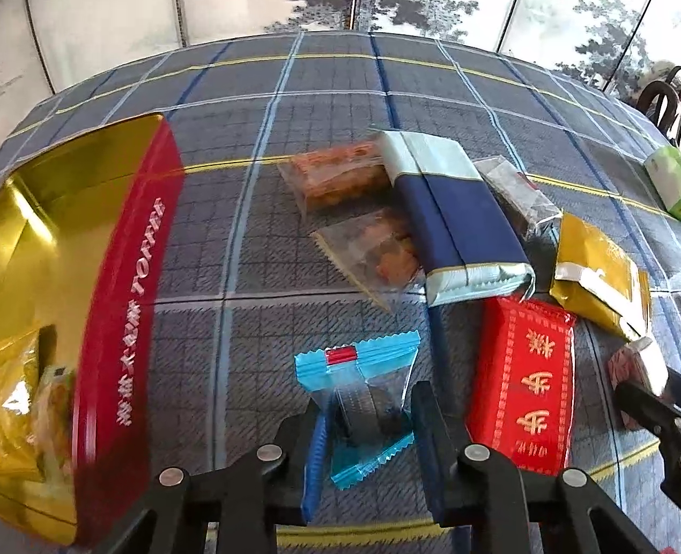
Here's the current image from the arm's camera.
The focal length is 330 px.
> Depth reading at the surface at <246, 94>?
approximately 272 millimeters
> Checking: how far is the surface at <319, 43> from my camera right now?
approximately 360 millimeters
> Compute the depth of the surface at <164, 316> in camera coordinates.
approximately 152 millimeters
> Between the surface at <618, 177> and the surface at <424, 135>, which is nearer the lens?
the surface at <424, 135>
